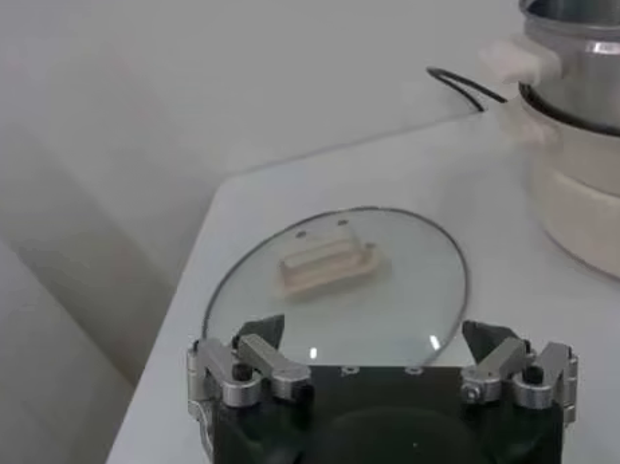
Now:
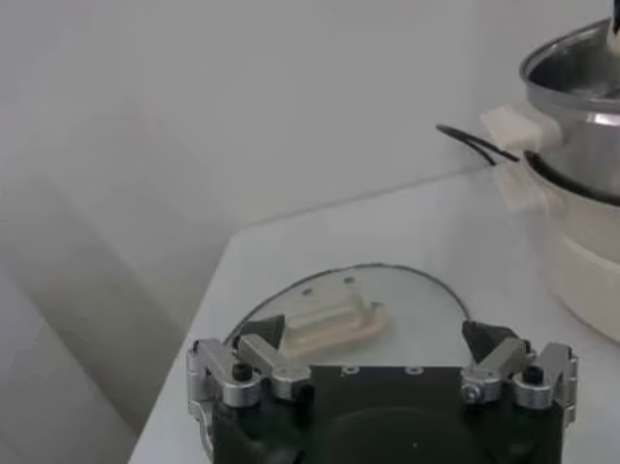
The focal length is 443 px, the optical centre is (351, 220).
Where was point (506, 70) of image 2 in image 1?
[498, 12]
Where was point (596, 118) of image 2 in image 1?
[595, 47]
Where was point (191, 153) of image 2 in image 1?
[175, 98]
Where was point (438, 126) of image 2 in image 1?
[428, 69]
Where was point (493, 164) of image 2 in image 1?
[482, 110]
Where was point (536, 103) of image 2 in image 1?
[534, 36]
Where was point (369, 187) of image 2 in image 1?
[358, 133]
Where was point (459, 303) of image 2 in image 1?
[453, 243]
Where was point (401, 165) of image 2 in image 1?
[391, 111]
